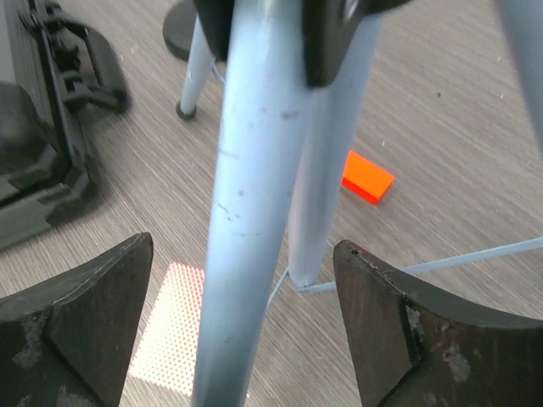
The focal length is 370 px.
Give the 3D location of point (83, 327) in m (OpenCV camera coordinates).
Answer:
(-0.046, 0.030, 0.086)

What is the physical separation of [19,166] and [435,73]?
14.62 inches

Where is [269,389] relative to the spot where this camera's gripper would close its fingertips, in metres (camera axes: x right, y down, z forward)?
(0.011, 0.111, 0.102)

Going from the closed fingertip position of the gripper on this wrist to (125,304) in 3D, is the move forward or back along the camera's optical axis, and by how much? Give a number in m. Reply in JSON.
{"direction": "back", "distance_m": 0.033}

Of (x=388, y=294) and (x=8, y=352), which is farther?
(x=388, y=294)

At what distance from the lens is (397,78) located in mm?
371

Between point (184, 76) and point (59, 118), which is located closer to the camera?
point (59, 118)

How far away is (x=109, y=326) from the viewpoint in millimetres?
102

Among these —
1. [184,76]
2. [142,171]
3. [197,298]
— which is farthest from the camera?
[184,76]

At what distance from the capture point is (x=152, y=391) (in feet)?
0.83

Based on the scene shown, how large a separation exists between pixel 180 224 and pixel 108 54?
22.2cm

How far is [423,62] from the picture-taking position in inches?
14.91

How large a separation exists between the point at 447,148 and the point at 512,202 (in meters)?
0.07

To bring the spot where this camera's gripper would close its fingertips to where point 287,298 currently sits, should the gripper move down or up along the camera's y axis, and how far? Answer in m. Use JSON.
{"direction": "down", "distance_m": 0.055}

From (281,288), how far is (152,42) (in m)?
0.32

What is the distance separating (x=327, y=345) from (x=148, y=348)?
0.13m

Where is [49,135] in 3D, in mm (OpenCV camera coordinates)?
(-156, -48, 247)

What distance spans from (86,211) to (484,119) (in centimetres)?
37.0

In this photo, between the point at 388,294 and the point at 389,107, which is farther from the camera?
the point at 389,107

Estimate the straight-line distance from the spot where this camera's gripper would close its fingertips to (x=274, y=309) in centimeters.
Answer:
14.2

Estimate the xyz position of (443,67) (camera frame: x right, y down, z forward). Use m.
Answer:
(0.170, -0.135, 0.374)

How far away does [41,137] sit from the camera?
23.4 centimetres

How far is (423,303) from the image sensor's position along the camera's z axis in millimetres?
83

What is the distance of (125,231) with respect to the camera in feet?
1.01

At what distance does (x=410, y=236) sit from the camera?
0.30 m

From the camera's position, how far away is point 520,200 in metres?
0.31

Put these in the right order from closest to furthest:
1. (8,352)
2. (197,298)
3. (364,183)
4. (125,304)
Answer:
(8,352) → (125,304) → (197,298) → (364,183)
